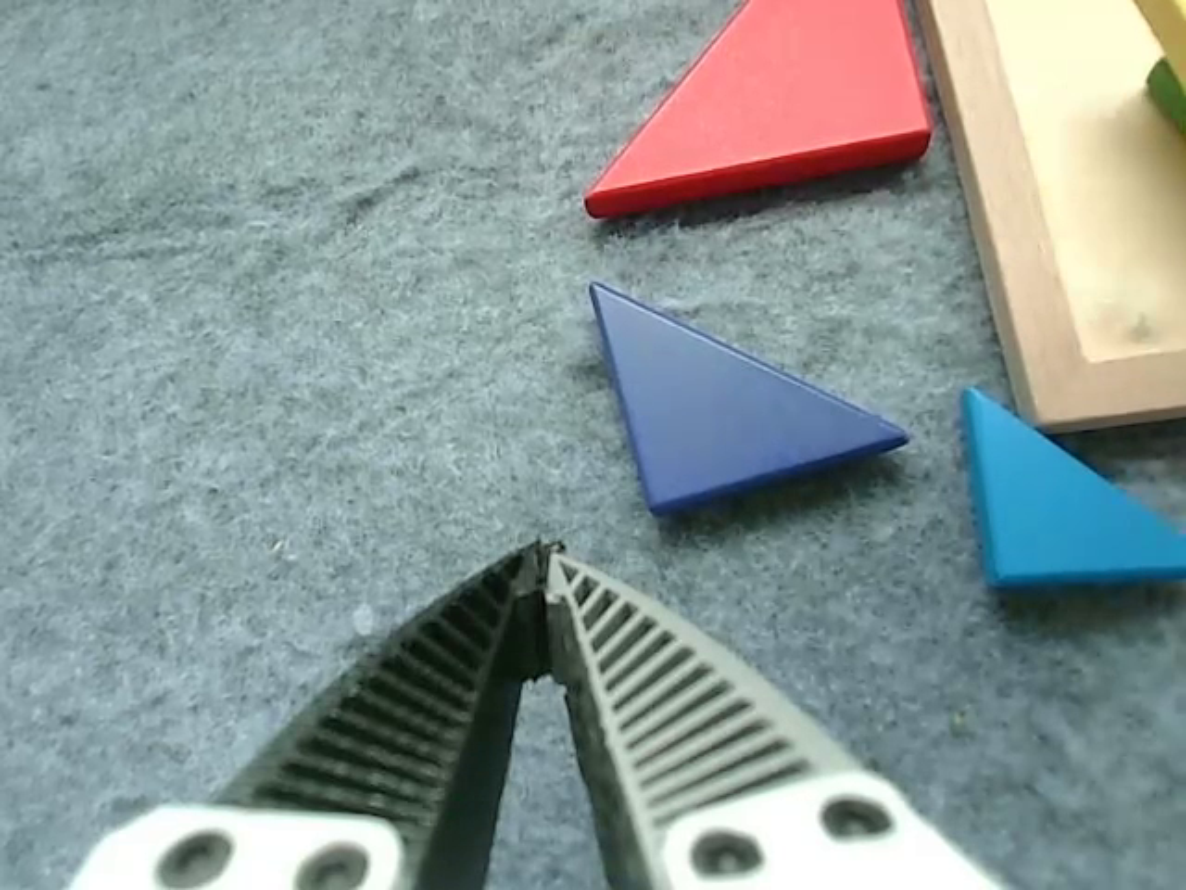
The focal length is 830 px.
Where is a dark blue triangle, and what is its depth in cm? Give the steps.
Location: (723, 425)
Edge pixels: (679, 509), (752, 357)
Size in pixels = √((752 − 679)² + (509 − 357)²) = 169 px
Real size ≈ 3.1 cm
Depth = focal length × real size ÷ size in pixels = 830 × 3.1 ÷ 169 = 15.2 cm
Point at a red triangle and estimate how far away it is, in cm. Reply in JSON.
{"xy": [805, 91], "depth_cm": 16.6}
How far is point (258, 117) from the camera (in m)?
0.205
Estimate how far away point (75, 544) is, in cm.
18.4
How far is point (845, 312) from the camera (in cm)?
16.0
